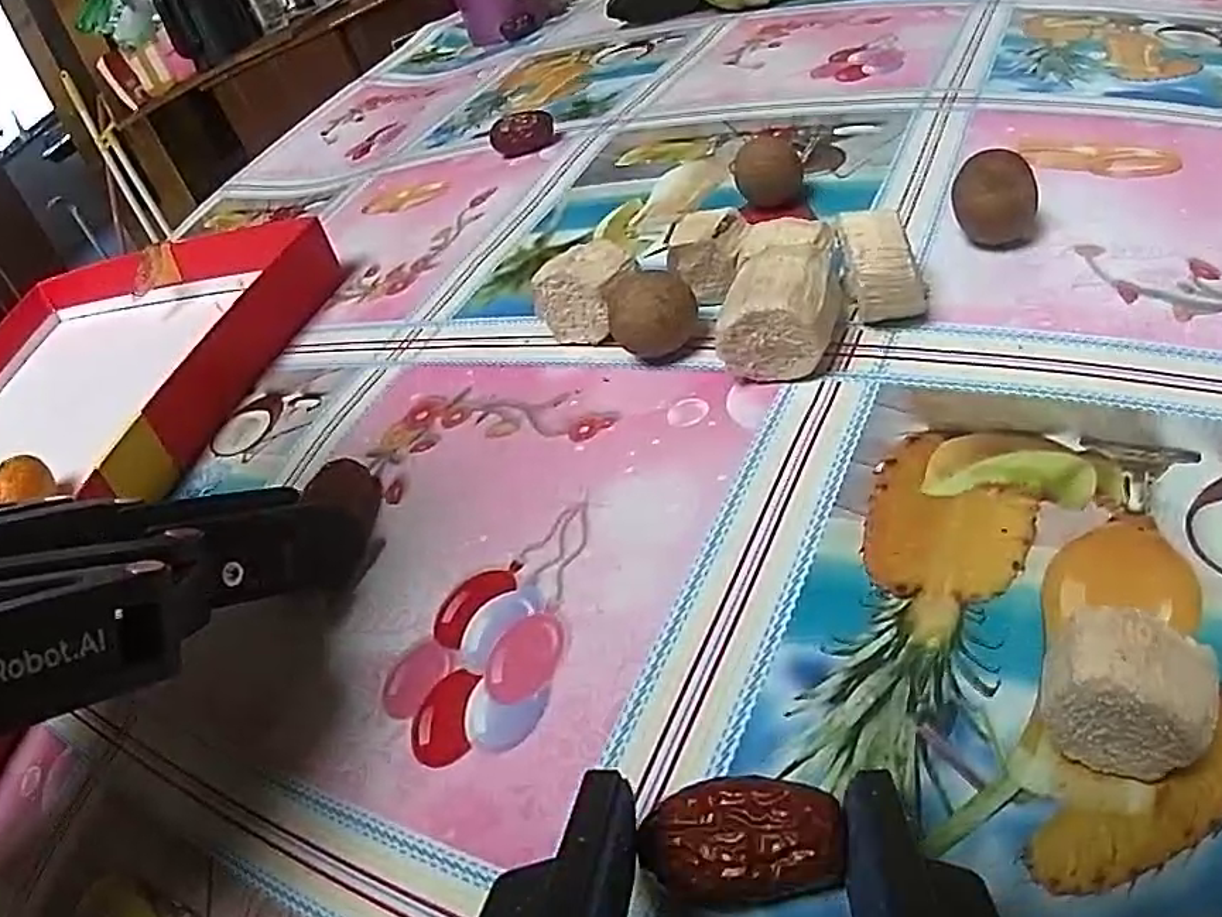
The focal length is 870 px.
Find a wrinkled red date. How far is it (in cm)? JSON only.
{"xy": [743, 835], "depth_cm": 11.6}
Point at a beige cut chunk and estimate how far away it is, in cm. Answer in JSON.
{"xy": [1128, 695], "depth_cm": 10.9}
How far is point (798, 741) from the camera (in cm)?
13.9
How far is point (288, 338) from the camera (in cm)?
28.2
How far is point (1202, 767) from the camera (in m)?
0.12
